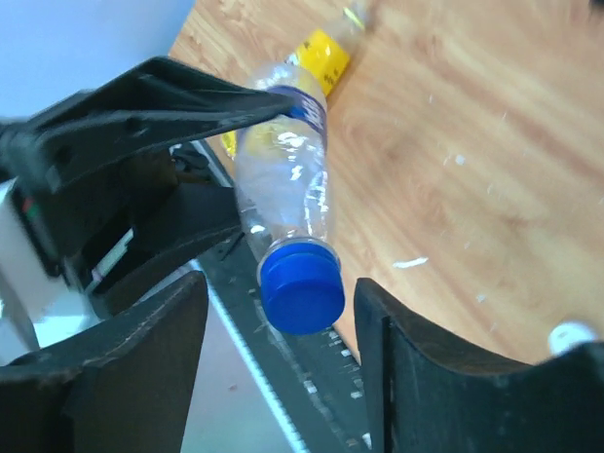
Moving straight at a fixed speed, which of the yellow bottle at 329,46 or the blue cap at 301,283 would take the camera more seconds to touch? the yellow bottle
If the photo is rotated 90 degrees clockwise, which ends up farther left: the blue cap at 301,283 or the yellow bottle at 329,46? the blue cap
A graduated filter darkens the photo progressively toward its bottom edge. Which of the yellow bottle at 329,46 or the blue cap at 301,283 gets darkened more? the blue cap
